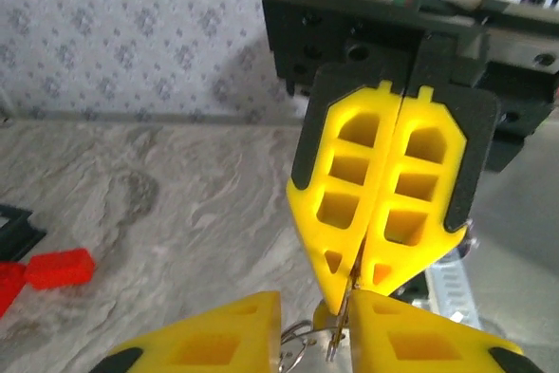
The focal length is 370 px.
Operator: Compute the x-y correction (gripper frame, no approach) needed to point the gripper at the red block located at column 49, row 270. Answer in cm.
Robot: 29.2 cm left, then 20.4 cm down
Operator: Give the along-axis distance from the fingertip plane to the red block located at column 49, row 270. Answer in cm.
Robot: 25.1 cm
